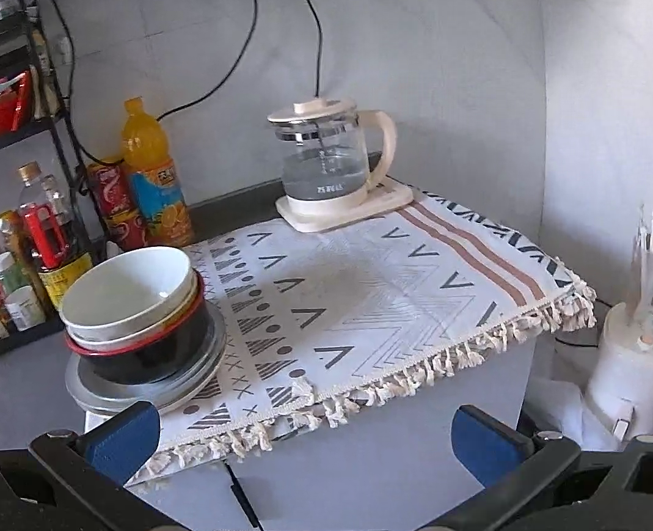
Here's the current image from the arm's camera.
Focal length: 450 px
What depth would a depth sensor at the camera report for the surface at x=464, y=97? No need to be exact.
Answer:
101 centimeters
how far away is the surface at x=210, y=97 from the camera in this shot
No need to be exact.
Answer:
78 centimeters
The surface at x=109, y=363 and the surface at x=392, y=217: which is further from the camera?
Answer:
the surface at x=392, y=217
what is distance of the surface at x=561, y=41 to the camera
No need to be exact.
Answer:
97 centimeters
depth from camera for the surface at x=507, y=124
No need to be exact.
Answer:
109 centimeters
